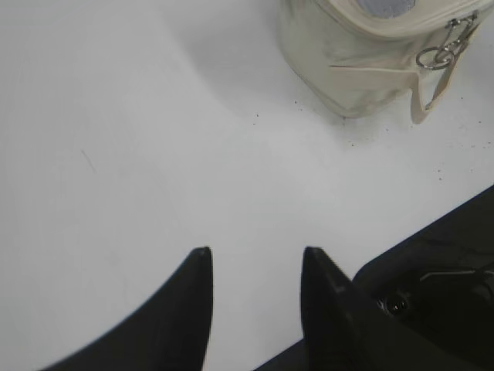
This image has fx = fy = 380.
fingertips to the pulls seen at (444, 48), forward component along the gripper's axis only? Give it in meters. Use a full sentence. In the pointing direction, the distance still to close between the jaws and the pulls seen at (444, 48) is 0.255 m.
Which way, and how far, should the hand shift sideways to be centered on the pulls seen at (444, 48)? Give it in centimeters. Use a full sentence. The left-right offset of the pulls seen at (444, 48) with respect to the end effector is 16.8 cm right.
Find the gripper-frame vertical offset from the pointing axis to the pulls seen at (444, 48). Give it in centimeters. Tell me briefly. Move 5.7 cm up.
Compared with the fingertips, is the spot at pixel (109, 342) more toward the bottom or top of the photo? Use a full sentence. The spot at pixel (109, 342) is nearer the bottom of the photo than the fingertips.
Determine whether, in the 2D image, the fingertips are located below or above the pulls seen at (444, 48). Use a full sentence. In the 2D image, the fingertips are below the pulls seen at (444, 48).
